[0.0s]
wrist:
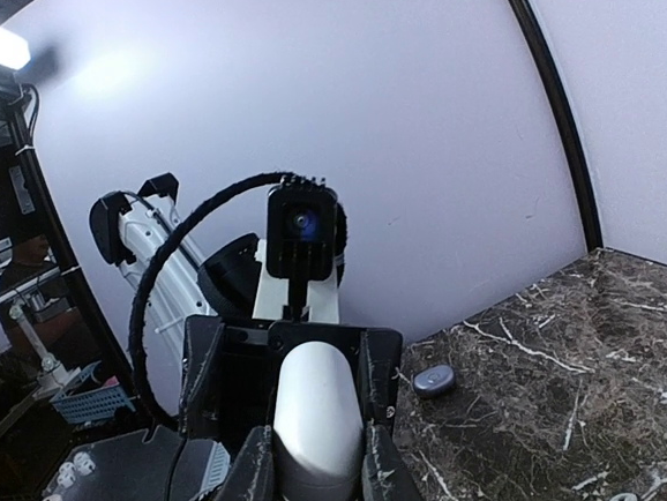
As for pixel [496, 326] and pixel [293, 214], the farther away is pixel [496, 326].
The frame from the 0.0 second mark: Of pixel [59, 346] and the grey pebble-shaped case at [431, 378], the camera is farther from pixel [59, 346].
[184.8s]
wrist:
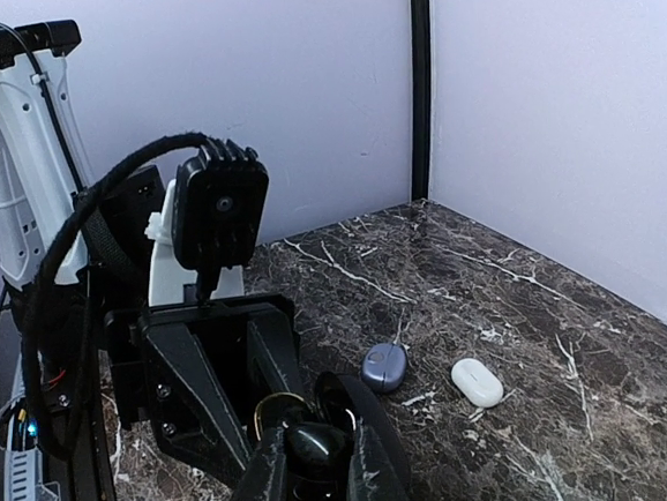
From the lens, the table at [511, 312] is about 50.8 cm away.
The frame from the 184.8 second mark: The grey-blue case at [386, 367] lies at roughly 40.3 cm from the camera.
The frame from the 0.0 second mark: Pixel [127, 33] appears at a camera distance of 57.4 cm.
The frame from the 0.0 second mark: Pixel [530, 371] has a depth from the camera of 48.3 cm.
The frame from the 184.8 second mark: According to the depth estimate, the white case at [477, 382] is 37.7 cm from the camera.
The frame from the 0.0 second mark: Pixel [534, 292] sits 67.1 cm from the camera.
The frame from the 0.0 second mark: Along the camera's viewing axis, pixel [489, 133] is 69.6 cm out.
